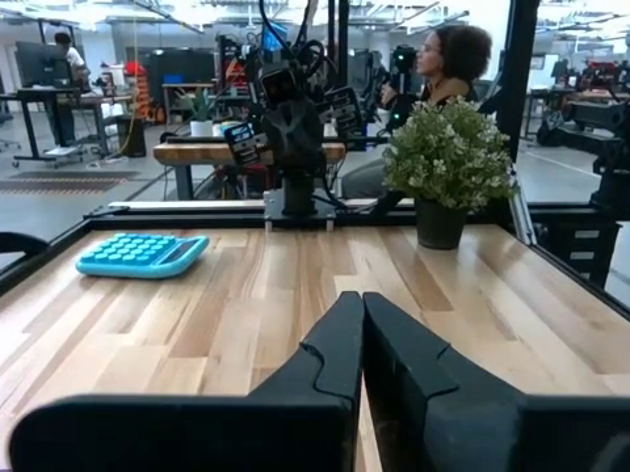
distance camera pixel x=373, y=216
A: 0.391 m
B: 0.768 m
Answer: B
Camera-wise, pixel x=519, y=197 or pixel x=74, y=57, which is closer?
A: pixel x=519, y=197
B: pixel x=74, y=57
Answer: A
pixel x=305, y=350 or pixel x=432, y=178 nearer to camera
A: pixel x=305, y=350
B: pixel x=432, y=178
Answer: A
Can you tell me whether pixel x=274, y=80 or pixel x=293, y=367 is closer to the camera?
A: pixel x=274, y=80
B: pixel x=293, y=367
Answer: B
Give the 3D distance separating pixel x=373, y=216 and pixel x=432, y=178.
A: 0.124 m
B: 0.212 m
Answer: B
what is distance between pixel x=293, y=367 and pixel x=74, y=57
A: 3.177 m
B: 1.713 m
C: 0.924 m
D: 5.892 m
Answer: D
